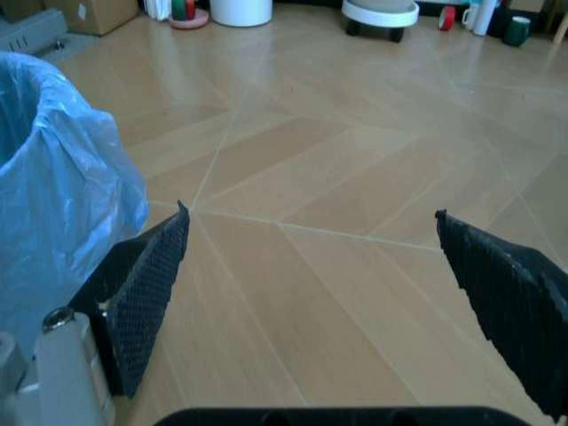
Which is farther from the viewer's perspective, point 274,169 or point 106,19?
point 106,19

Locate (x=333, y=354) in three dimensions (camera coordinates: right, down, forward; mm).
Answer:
(88, 175, 480)

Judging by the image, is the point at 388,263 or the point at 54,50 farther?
the point at 54,50

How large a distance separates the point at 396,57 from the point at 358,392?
4.105 feet

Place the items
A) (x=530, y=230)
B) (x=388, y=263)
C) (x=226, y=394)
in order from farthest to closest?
(x=530, y=230)
(x=388, y=263)
(x=226, y=394)

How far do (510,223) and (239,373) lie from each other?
68.3 centimetres

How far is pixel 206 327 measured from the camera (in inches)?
19.79

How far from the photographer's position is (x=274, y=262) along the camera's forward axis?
589mm

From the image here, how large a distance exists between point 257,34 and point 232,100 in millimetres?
609

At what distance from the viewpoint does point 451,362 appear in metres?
0.479

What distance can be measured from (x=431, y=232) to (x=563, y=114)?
83.4cm

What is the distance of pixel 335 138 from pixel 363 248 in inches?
13.77

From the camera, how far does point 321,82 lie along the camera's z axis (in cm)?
113.6

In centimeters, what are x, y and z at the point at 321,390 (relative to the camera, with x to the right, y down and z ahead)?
(6.4, 20.5, 44.7)

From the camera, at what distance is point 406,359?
47.8 centimetres

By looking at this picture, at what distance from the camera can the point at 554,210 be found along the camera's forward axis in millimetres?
720

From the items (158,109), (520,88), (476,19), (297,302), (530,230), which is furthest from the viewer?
(476,19)

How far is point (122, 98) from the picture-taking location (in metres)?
1.001

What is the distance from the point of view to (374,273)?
58.1 centimetres

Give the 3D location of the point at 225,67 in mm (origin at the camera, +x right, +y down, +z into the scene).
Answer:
(-231, -462, 1200)

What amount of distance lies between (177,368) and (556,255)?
2.631ft

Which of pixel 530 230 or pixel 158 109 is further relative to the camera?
pixel 158 109

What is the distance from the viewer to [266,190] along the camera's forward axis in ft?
2.372
